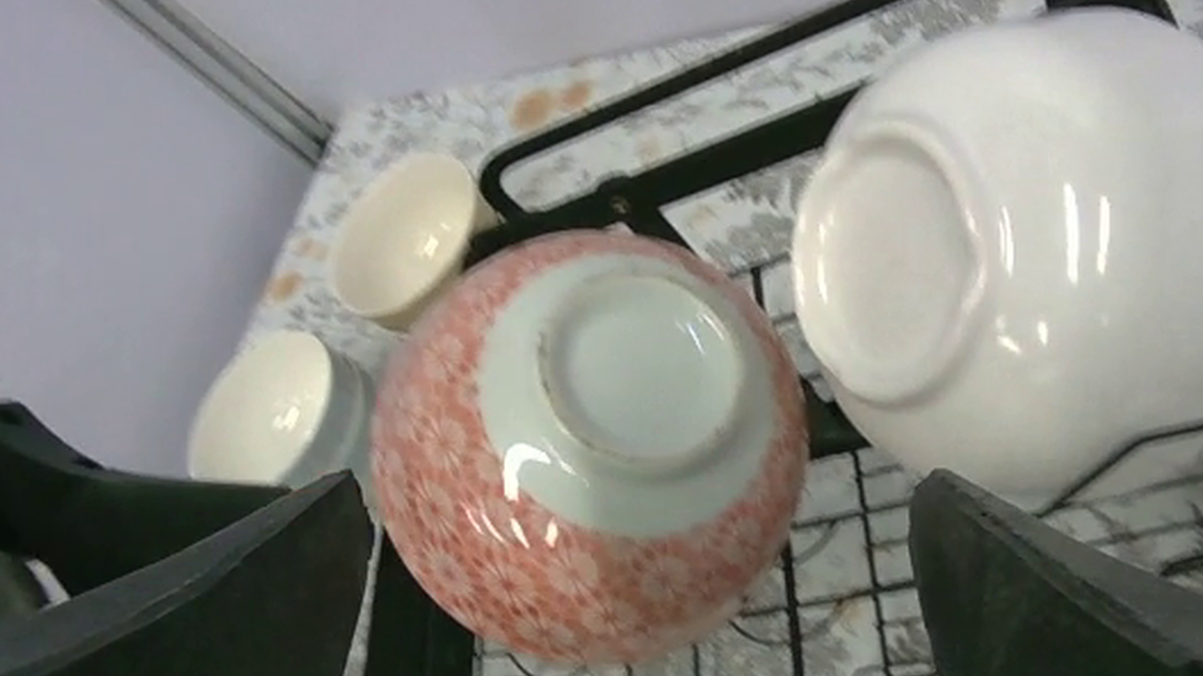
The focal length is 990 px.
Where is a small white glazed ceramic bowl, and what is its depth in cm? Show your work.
Pixel: (414, 222)
Opposite edges: (350, 306), (465, 168)
Size in pixels = sqrt((465 - 350)**2 + (306 - 168)**2) = 180 px
Actual size ~ 11.3 cm
Distance from the camera = focal length * actual size / size in pixels = 990 * 11.3 / 180 = 62.1 cm
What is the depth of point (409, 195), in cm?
64.1
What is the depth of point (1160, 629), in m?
0.09
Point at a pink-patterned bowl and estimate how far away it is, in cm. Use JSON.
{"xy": [587, 430], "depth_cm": 21.1}
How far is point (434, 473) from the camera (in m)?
0.22
